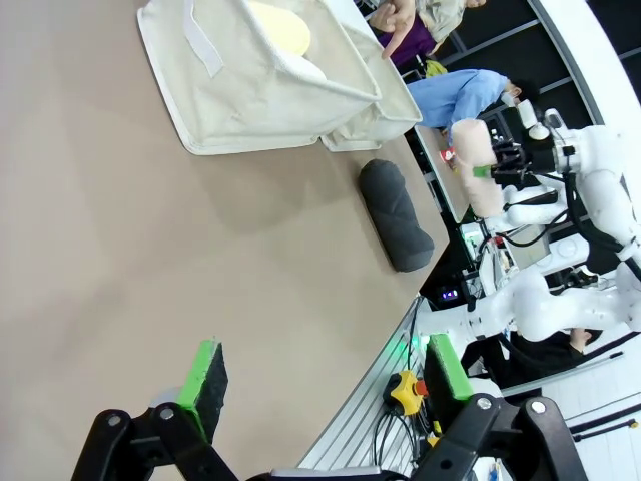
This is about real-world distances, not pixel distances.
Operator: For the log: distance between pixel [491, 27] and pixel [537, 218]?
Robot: about 125.6 inches
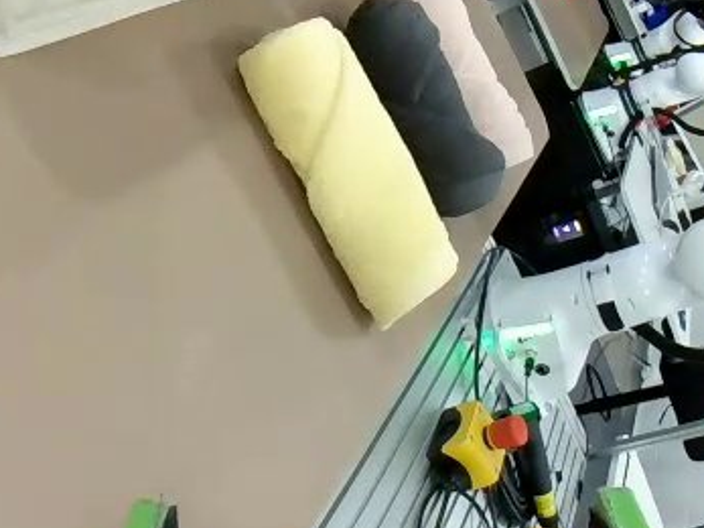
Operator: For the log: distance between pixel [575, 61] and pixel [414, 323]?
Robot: about 65.9 inches
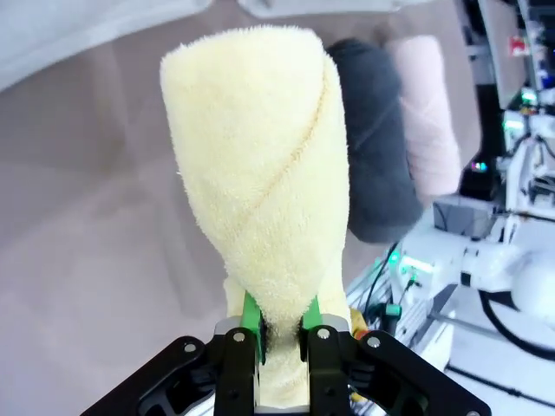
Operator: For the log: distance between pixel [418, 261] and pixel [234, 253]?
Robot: about 26.1 inches
